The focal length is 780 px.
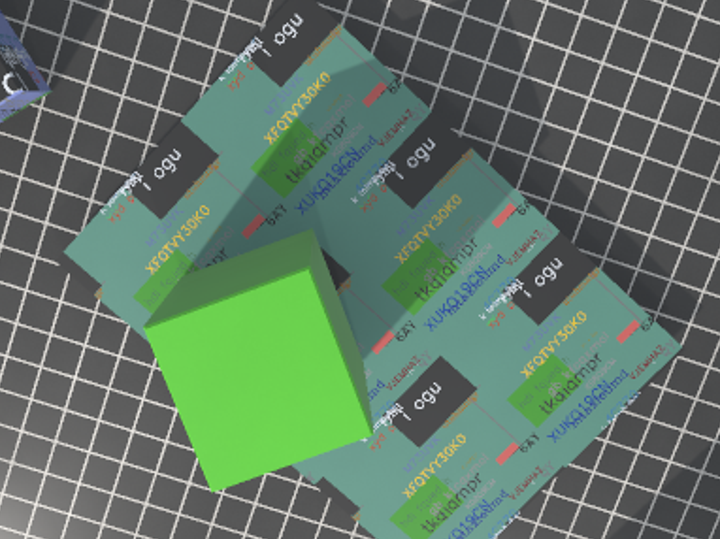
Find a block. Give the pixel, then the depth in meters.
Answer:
[261,360], 0.201 meters

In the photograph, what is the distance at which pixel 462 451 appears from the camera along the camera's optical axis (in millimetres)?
271

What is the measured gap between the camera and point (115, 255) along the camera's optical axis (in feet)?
0.821

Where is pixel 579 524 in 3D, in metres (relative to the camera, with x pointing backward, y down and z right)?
(-0.291, 0.090, 0.078)

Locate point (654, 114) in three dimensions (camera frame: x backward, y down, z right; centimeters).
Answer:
(-26.0, -5.2, 9.8)

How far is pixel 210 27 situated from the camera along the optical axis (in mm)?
246

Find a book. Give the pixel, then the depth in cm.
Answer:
(411, 276), 25.7 cm

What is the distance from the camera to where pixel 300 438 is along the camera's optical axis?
20.6 cm

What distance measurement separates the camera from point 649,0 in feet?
0.824

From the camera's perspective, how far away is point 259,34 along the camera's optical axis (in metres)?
0.237

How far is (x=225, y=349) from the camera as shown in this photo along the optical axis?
0.655 ft

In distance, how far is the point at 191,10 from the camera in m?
0.245
